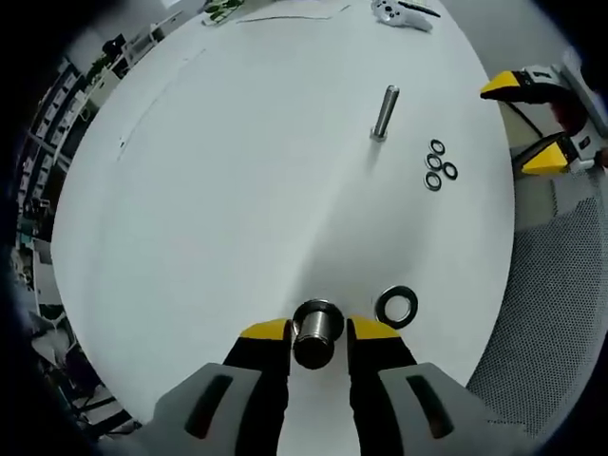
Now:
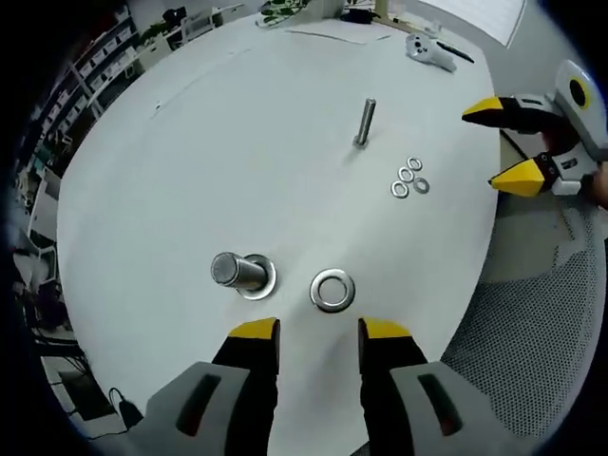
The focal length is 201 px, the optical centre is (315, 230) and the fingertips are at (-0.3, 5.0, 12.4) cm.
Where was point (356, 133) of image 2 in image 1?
[373, 125]
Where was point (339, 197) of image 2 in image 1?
[377, 204]
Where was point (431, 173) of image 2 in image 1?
[455, 154]
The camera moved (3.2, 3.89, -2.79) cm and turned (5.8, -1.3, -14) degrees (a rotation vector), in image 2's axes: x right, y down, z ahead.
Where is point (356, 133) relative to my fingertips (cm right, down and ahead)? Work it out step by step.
Same point in image 1: (373, 125)
Lens distortion: too large to triangulate
Estimated depth ≈ 20.7 cm
Right of the camera ≈ 4.7 cm
Down from the camera ≈ -11.1 cm
Offset = (right, down, depth) - fingertips = (4.7, -11.1, 20.7) - (-0.3, 5.0, 12.4) = (5.0, -16.1, 8.3) cm
Would the fingertips close on that exact spot? no
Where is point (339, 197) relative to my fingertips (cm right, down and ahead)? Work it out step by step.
Same point in image 1: (377, 204)
Lens distortion: small
Without the rotation = (377, 204) rotated by (-5.8, 1.3, 14) degrees = (384, 241)
Shift in x = 384 - 339 = 45 px
Pixels from centre = 384 - 315 = 69 px
Depth = (focal length × move right - pixels from centre × move ahead) / shift = (201 × 3.2 - 69 × (-2.79)) / 45 = (643.2 - (-192.51)) / 45 = 835.71 / 45 = 18.6 cm
Right of the camera = (x - centre x) × depth / focal length = (339 - 315) × 18.6 / 201 = 2.2 cm
Down from the camera = (y - centre y) × depth / focal length = (197 - 230) × 18.6 / 201 = -3.1 cm
Offset = (right, down, depth) - fingertips = (2.2, -3.1, 18.6) - (-0.3, 5.0, 12.4) = (2.5, -8.1, 6.2) cm
Would the fingertips close on that exact spot? no
